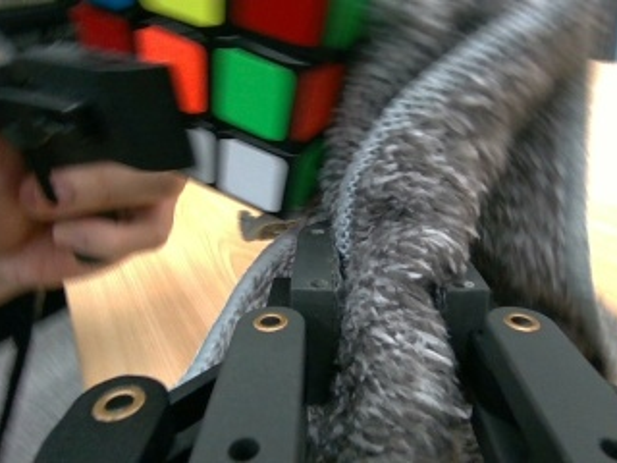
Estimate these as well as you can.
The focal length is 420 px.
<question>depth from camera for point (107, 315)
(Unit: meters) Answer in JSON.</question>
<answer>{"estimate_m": 0.325}</answer>
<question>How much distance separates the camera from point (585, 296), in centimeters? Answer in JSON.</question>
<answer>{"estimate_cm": 10.1}</answer>
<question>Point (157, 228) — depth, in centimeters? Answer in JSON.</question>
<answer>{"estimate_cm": 19.4}</answer>
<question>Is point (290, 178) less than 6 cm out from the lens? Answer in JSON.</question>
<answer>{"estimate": false}</answer>
